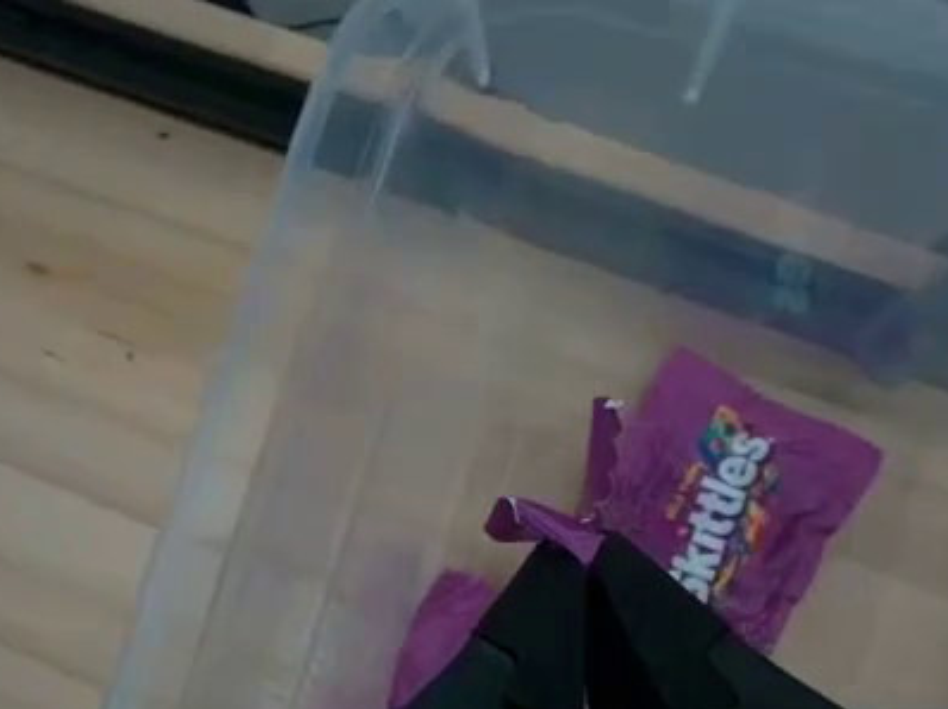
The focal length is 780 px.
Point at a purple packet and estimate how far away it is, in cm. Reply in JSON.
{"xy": [741, 524], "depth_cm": 23.4}
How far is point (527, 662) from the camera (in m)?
0.069
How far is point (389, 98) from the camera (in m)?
0.108
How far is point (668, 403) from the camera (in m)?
0.243
